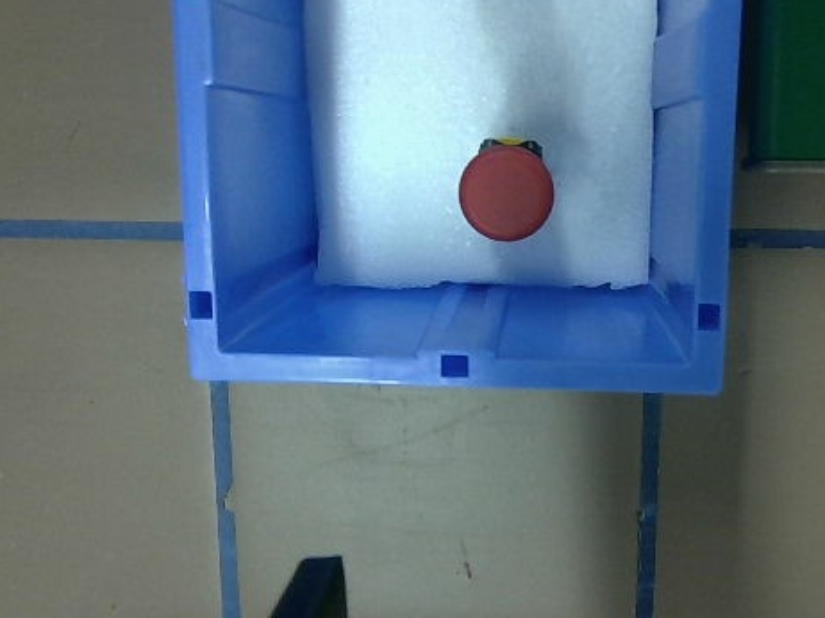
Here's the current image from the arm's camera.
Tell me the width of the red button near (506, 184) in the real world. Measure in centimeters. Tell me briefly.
The real-world width of the red button near (506, 184) is close to 3.7 centimeters.
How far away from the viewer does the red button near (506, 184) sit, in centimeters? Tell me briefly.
The red button near (506, 184) appears at a camera distance of 32.7 centimeters.
